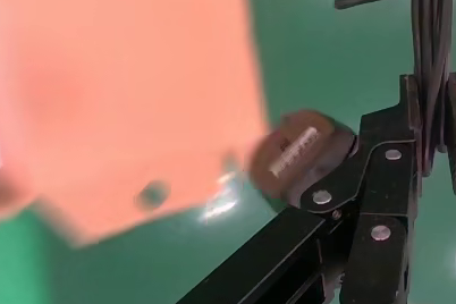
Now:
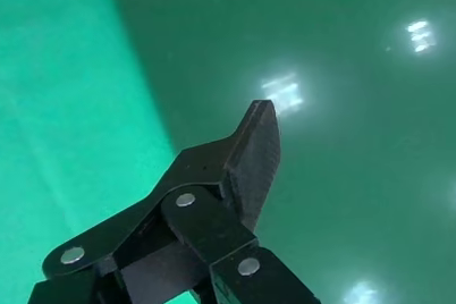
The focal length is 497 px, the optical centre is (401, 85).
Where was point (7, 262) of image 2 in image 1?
out of view
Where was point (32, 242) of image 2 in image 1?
out of view
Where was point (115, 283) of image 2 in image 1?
on the gripper
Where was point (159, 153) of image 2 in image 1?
out of view
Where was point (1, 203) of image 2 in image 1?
out of view
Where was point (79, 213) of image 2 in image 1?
out of view
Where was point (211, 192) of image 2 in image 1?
on the gripper
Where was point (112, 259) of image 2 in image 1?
on the gripper
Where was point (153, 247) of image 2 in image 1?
on the gripper
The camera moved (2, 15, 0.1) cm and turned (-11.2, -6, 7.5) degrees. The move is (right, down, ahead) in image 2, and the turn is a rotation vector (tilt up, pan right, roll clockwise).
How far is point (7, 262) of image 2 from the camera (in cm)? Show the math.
Same point in image 1: out of view, so can't triangulate
Depth ≈ 37.9 cm
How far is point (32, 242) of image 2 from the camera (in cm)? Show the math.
Same point in image 1: out of view, so can't triangulate
Depth ≈ 39.2 cm
